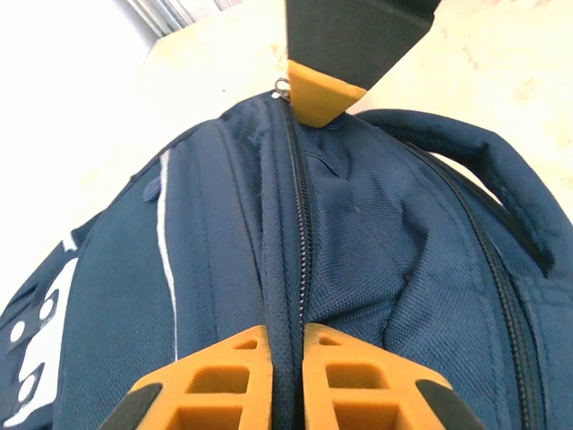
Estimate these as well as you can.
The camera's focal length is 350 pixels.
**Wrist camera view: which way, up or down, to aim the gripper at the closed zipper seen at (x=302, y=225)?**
Up

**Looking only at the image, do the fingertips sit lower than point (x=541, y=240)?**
Yes

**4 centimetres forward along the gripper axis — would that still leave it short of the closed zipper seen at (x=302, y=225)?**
No

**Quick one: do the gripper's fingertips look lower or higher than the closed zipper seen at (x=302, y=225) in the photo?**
Lower

